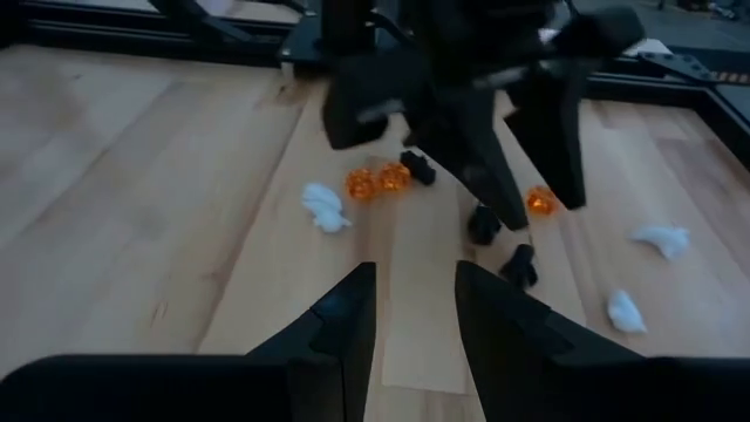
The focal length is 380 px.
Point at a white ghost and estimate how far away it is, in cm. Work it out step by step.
Location: (624, 311)
Edge pixels: (613, 293), (634, 331)
Size in the image = √((634 - 613)² + (331 - 293)²) = 43 px
Physical size ≈ 2.3 cm
Distance from the camera = focal length × physical size / size in the image = 380 × 2.3 / 43 = 20.3 cm
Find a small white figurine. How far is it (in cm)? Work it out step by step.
Location: (321, 201)
Edge pixels: (314, 214), (339, 198)
Size in the image = √((339 - 314)² + (214 - 198)²) = 30 px
Physical size ≈ 2.0 cm
Distance from the camera = focal length × physical size / size in the image = 380 × 2.0 / 30 = 25.3 cm
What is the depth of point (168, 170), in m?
0.28
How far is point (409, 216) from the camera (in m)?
0.26
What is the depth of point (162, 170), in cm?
27.8
